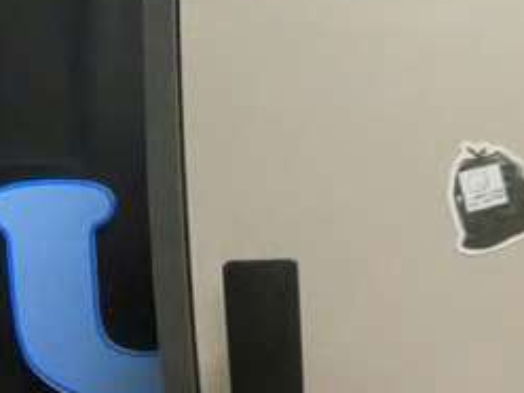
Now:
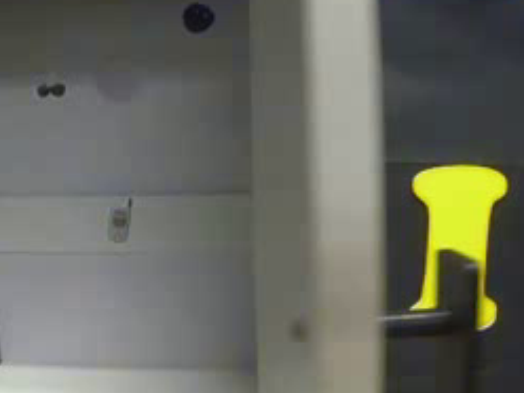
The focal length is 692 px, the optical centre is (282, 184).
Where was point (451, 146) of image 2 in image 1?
out of view
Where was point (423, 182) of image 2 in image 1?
out of view
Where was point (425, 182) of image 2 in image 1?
out of view
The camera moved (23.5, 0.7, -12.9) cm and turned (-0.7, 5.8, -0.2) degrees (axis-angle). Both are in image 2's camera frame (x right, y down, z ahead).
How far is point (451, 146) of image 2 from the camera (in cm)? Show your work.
In image 1: out of view, so can't triangulate
Depth ~ 108.1 cm
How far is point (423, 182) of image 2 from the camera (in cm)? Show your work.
In image 1: out of view, so can't triangulate
Depth ~ 107.9 cm
